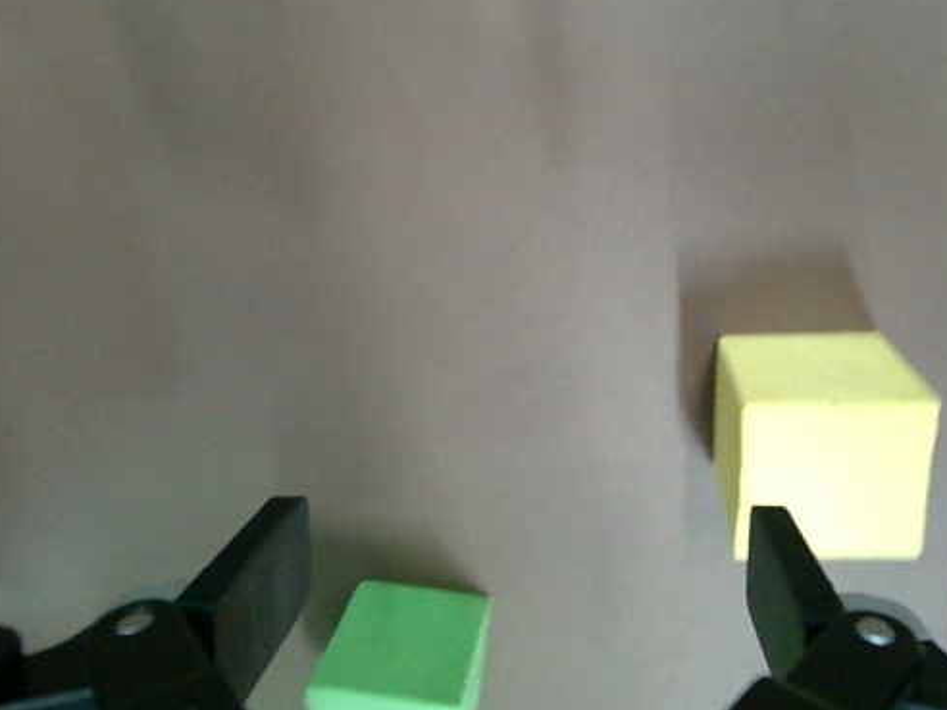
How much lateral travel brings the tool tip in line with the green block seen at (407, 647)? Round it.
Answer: 6 centimeters left.
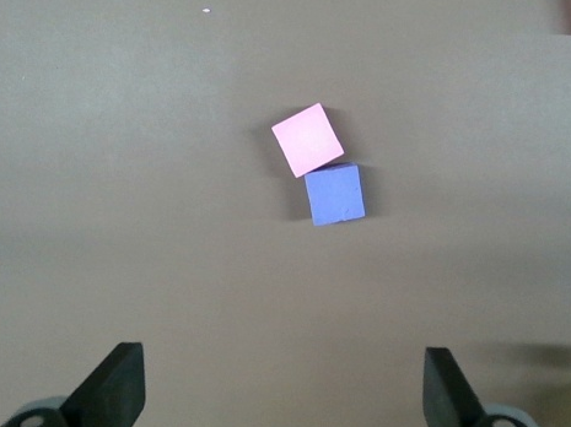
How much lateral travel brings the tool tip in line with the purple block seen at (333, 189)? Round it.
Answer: 3 centimeters right.
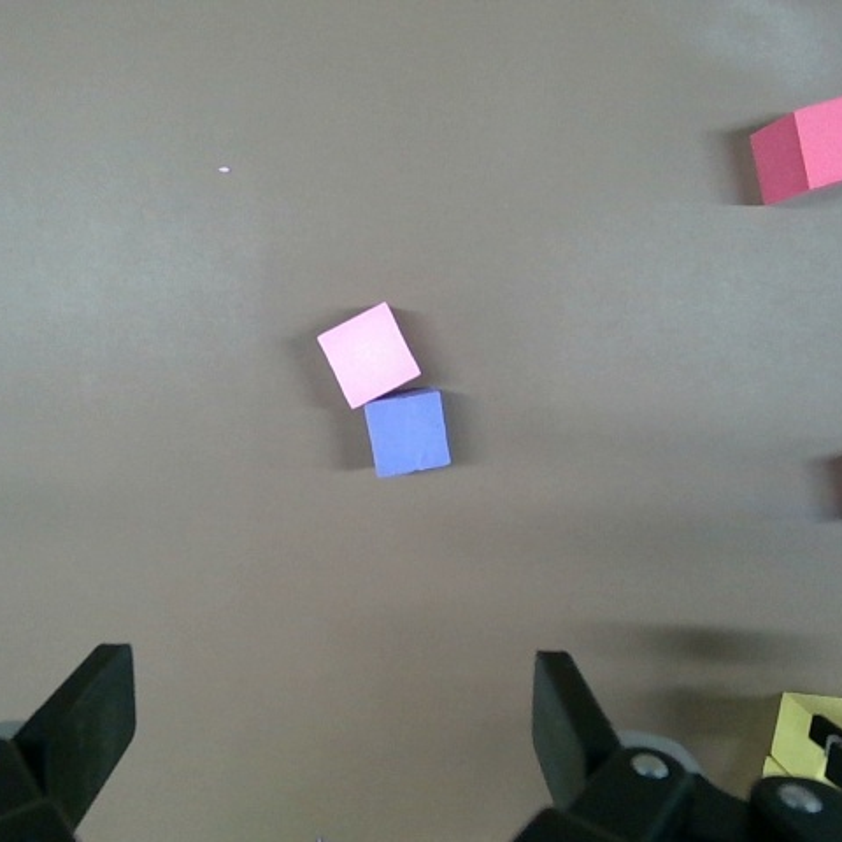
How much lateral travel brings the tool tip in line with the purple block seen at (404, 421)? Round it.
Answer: 3 centimeters right.
